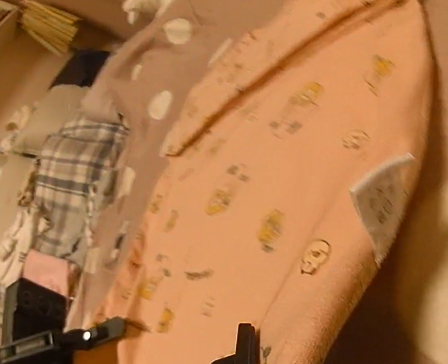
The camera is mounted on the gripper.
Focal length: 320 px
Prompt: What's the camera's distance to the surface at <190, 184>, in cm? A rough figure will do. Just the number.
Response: 31

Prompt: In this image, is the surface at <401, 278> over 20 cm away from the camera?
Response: no

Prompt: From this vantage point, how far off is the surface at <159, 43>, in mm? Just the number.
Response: 681

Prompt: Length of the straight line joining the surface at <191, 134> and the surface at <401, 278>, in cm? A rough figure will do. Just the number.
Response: 31

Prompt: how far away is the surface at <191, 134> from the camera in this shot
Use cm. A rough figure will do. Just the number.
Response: 37

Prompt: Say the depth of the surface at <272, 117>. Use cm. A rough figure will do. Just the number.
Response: 23

